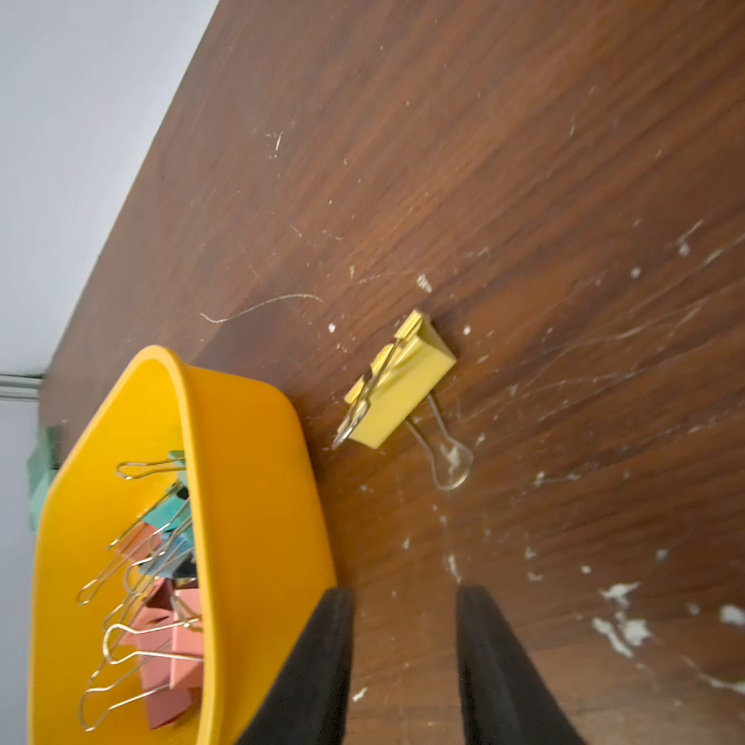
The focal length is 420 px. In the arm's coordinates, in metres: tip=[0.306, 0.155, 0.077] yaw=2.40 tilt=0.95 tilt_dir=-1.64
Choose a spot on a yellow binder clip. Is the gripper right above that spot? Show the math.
Yellow binder clip: at (414, 361)
Where the gripper would land: (504, 572)
Error right in the image ≈ -0.024 m
Error up in the image ≈ 0.068 m
Image right, in the arm's axes = (cos(yaw), sin(yaw)) = (cos(2.40), sin(2.40)) = (-0.737, 0.675)
Image up, in the arm's axes = (-sin(yaw), cos(yaw)) = (-0.675, -0.737)
Move = error right · image right + error up · image up = -0.024 · (-0.737, 0.675) + 0.068 · (-0.675, -0.737) = (-0.028, -0.066) m
Target = tip + move = (0.306, 0.155) + (-0.028, -0.066) = (0.278, 0.089) m
Distance to move = √((-0.028)² + (-0.066)²) = 0.072 m
Lined up (within 0.02 m)? 0.072 ≥ 0.02, so no
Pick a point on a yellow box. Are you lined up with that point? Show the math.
Yellow box: at (212, 415)
Where the gripper would land: (504, 572)
Error right in the image ≈ -0.091 m
Error up in the image ≈ 0.049 m
Image right, in the arm's axes = (cos(yaw), sin(yaw)) = (cos(2.40), sin(2.40)) = (-0.737, 0.675)
Image up, in the arm's axes = (-sin(yaw), cos(yaw)) = (-0.675, -0.737)
Move = error right · image right + error up · image up = -0.091 · (-0.737, 0.675) + 0.049 · (-0.675, -0.737) = (0.034, -0.098) m
Target = tip + move = (0.306, 0.155) + (0.034, -0.098) = (0.340, 0.057) m
Distance to move = √(0.034² + (-0.098)²) = 0.104 m
Lined up (within 0.02 m)? 0.104 ≥ 0.02, so no
